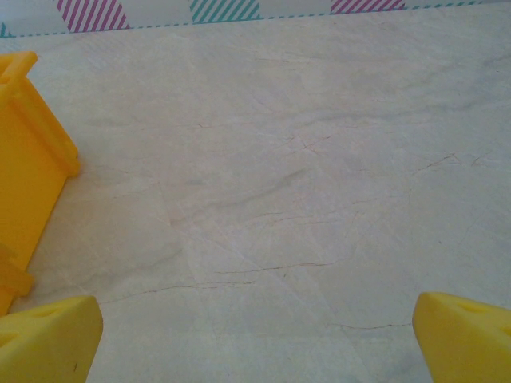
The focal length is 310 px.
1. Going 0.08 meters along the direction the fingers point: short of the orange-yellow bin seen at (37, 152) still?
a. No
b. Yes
b
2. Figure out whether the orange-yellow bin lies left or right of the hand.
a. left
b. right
a
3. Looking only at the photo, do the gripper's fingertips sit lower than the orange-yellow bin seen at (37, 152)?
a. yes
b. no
a
